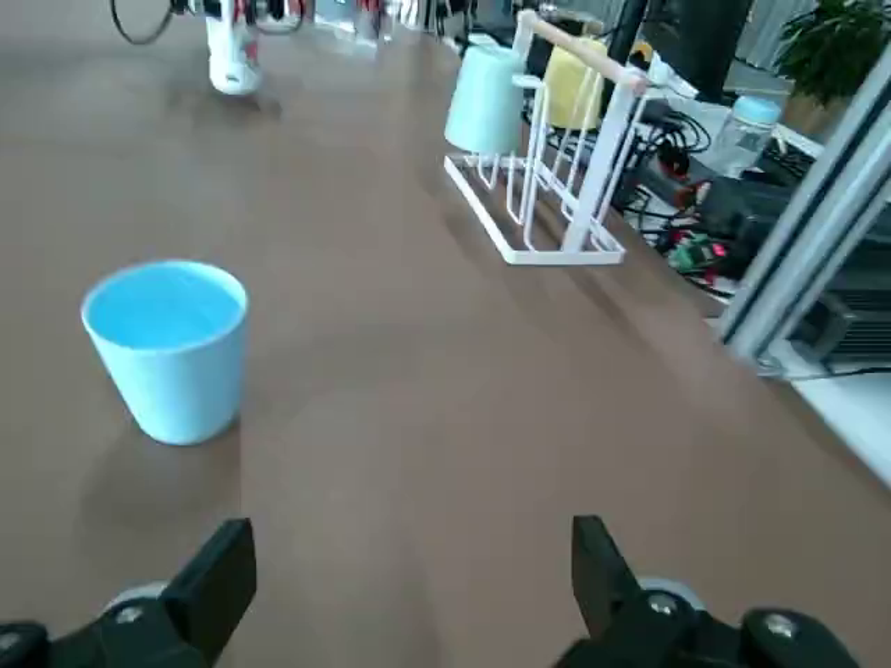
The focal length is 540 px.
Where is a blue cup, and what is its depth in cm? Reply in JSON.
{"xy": [162, 320], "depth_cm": 31.4}
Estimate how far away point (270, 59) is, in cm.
87.7
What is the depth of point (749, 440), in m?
0.395
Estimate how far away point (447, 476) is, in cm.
32.7
